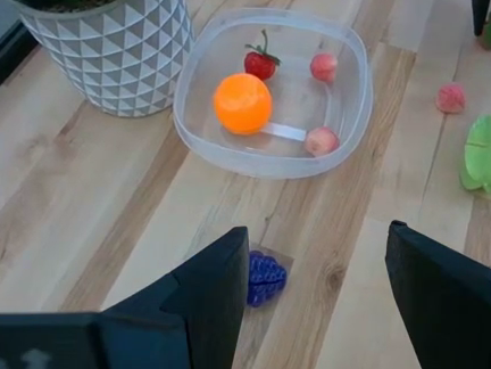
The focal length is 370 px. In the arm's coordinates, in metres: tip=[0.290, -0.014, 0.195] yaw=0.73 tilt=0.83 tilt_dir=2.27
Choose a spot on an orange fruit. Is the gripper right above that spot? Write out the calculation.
Orange fruit: at (243, 103)
Where the gripper would land: (285, 322)
Gap right in the picture ≈ -0.038 m
Gap up in the picture ≈ 0.172 m
Picture right, in the arm's axes = (cos(yaw), sin(yaw)) = (cos(0.73), sin(0.73)) = (0.745, 0.667)
Picture up, in the arm's axes = (-sin(yaw), cos(yaw)) = (-0.667, 0.745)
Move = gap right × picture right + gap up × picture up = -0.038 × (0.745, 0.667) + 0.172 × (-0.667, 0.745) = (-0.143, 0.103) m
Goal = tip + move = (0.290, -0.014) + (-0.143, 0.103) = (0.147, 0.089) m
Length of the move = √((-0.143)² + 0.103²) = 0.176 m
Lined up (within 0.02 m)? 0.176 ≥ 0.02, so no
